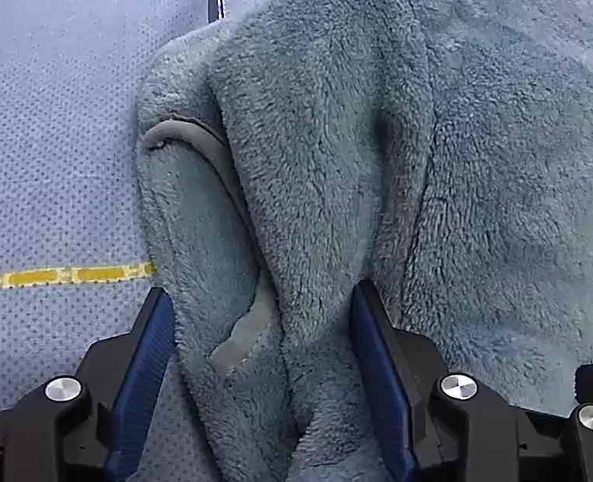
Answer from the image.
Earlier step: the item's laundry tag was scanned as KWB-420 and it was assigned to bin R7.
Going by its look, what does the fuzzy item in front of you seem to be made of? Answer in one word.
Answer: Fleece
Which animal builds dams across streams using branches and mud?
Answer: The beaver
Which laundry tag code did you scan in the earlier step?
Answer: KWB-420
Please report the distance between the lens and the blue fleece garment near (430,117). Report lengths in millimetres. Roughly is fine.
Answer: 111 millimetres
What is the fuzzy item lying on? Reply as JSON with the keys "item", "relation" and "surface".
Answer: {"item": "fuzzy blue-grey fabric", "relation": "on", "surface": "light blue dotted surface with a yellow stripe"}
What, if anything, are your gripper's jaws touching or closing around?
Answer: A fold of fuzzy fabric
